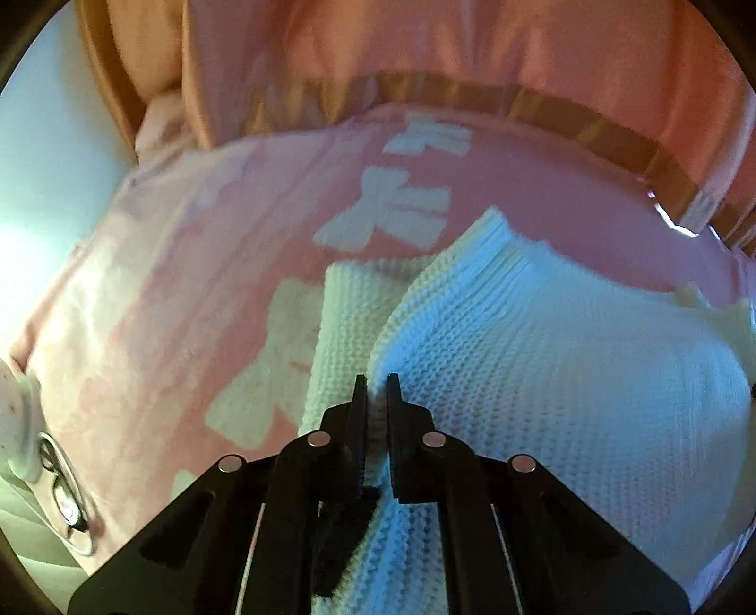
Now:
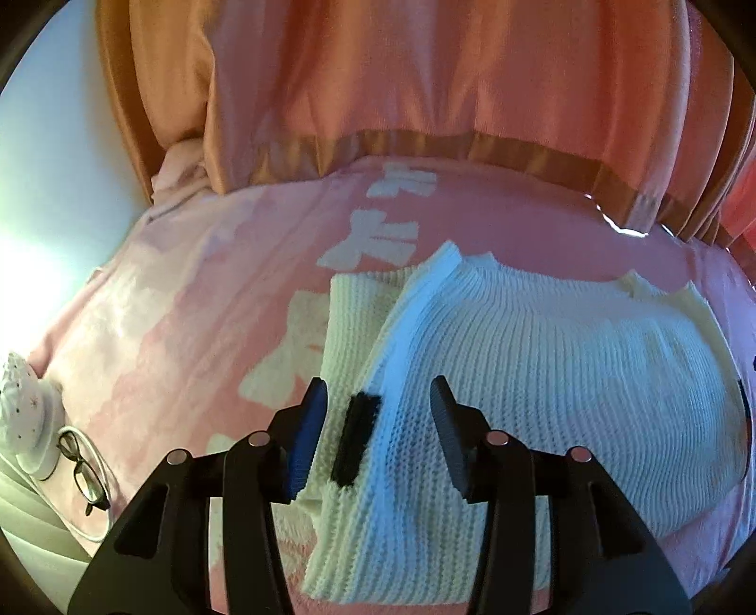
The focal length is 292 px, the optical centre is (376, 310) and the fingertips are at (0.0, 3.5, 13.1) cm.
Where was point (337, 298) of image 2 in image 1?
[333, 297]
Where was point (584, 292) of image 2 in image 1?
[634, 299]
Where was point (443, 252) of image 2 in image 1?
[481, 226]
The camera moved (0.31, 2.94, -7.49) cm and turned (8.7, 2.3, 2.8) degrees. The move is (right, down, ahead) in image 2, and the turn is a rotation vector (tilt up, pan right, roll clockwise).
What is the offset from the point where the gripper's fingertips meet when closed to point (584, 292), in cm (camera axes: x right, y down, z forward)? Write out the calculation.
Match in image 1: (634, 299)
Lens distortion: too large to triangulate
Depth: about 24.0 cm
Right of the camera: about 20.9 cm
Down from the camera: about -1.8 cm
From the fingertips = (right, down, depth) - fingertips = (20.9, -1.8, 24.0) - (0.0, 3.5, 13.1) = (20.9, -5.3, 10.9) cm
Would closing now pinch that exact spot? no
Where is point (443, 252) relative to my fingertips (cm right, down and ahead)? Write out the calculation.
Match in image 1: (481, 226)
Lens distortion: too large to triangulate
Depth: about 23.6 cm
Right of the camera = (x - centre x) * depth / focal length = (443 - 376) * 23.6 / 292 = 5.4 cm
Down from the camera = (y - centre y) * depth / focal length = (252 - 310) * 23.6 / 292 = -4.7 cm
From the fingertips = (right, down, depth) - fingertips = (5.4, -4.7, 23.6) - (0.0, 3.5, 13.1) = (5.4, -8.2, 10.5) cm
Would closing now pinch that exact spot? no
